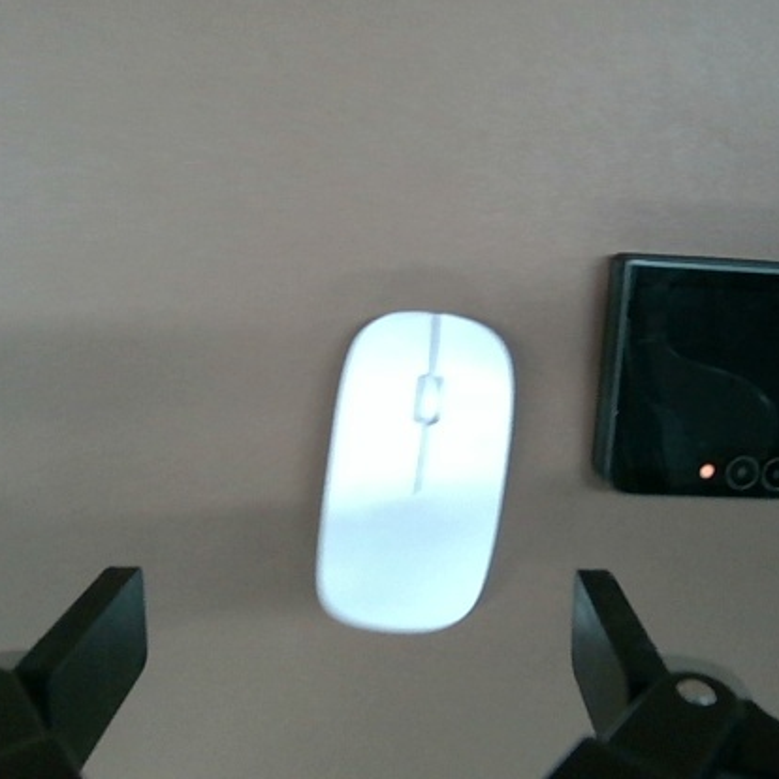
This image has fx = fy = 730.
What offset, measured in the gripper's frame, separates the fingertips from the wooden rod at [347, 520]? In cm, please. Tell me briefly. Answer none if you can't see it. none
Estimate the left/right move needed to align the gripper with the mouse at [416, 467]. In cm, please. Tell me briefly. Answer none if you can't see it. Around 1.4 cm right.
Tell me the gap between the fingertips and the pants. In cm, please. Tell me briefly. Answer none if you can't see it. none
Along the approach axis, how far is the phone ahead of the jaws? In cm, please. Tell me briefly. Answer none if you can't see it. Roughly 8.7 cm.
